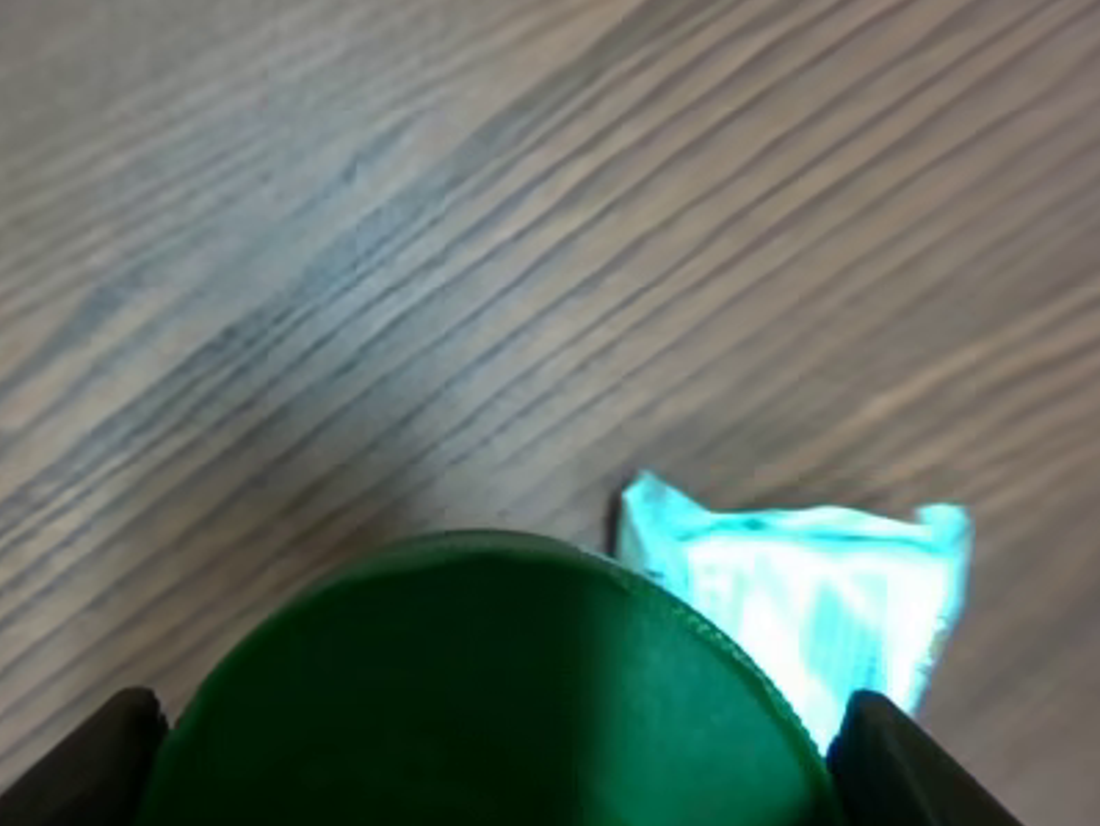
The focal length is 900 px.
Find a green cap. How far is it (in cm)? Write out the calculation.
Position in the image: (485, 747)
Endpoints: (175, 729), (802, 729)
Size in pixels = 802 − 175 = 627 px
Actual size ≈ 5.5 cm
Distance from the camera = focal length × actual size / size in pixels = 900 × 5.5 / 627 = 7.9 cm
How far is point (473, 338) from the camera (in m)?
0.219
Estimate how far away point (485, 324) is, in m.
0.219
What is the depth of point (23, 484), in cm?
20.5
